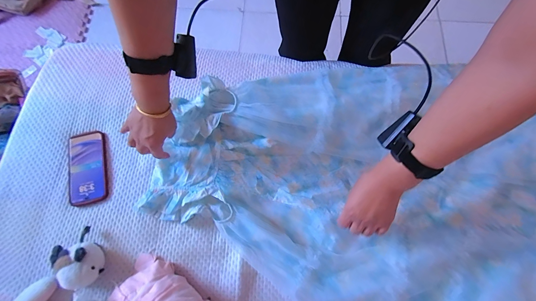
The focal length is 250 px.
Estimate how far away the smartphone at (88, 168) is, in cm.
58.1
